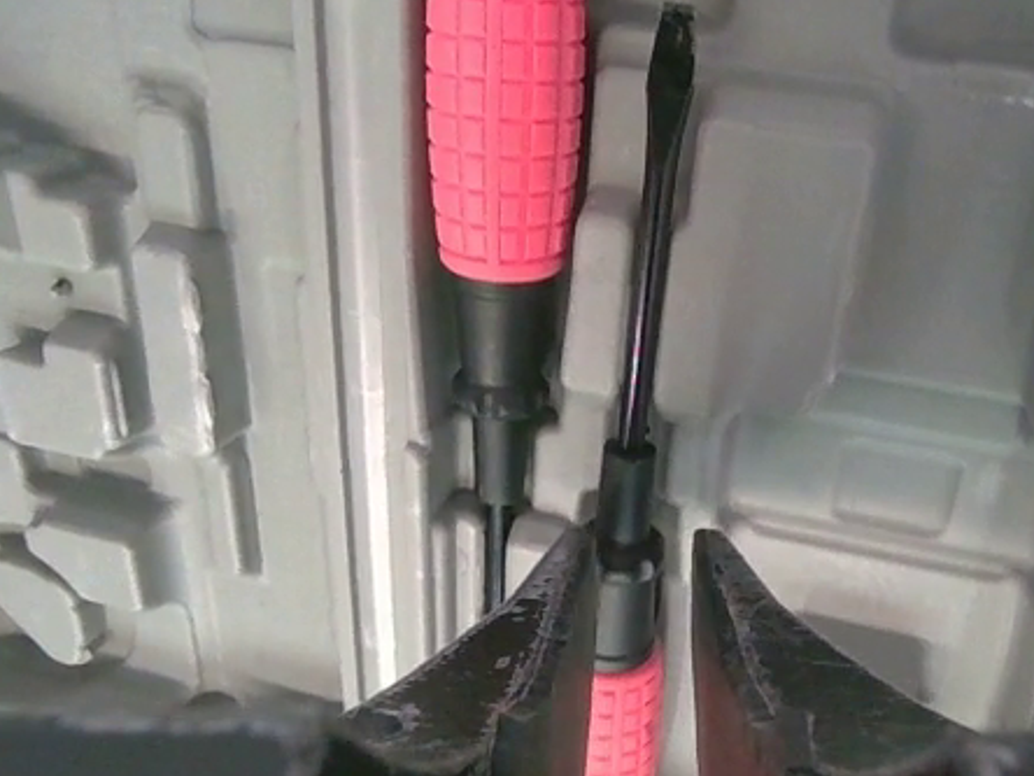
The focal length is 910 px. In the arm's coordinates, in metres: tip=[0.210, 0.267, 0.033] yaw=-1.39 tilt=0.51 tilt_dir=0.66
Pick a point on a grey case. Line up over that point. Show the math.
Grey case: pixel (948, 231)
Going straight down, the gripper lands at: (641, 542)
Error right in the picture ~ 0.042 m
Error up in the picture ~ 0.050 m
Picture right, in the arm's axes = (cos(yaw), sin(yaw)) = (cos(-1.39), sin(-1.39)) = (0.180, -0.984)
Picture up, in the arm's axes = (-sin(yaw), cos(yaw)) = (0.984, 0.180)
Move = error right * picture right + error up * picture up = 0.042 * (0.180, -0.984) + 0.050 * (0.984, 0.180) = (0.057, -0.032) m
Target = tip + move = (0.210, 0.267) + (0.057, -0.032) = (0.267, 0.235) m
Length of the move = sqrt(0.057**2 + (-0.032)**2) = 0.065 m
Already lined up (within 0.02 m)? 0.065 >= 0.02, so no
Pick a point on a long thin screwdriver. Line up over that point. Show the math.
Long thin screwdriver: pixel (650, 231)
Going straight down, the gripper lands at: (641, 542)
Error right in the picture ~ 0.000 m
Error up in the picture ~ 0.050 m
Picture right, in the arm's axes = (cos(yaw), sin(yaw)) = (cos(-1.39), sin(-1.39)) = (0.180, -0.984)
Picture up, in the arm's axes = (-sin(yaw), cos(yaw)) = (0.984, 0.180)
Move = error right * picture right + error up * picture up = 0.000 * (0.180, -0.984) + 0.050 * (0.984, 0.180) = (0.049, 0.009) m
Target = tip + move = (0.210, 0.267) + (0.049, 0.009) = (0.259, 0.276) m
Length of the move = sqrt(0.049**2 + 0.009**2) = 0.050 m
Already lined up (within 0.02 m)? 0.050 >= 0.02, so no
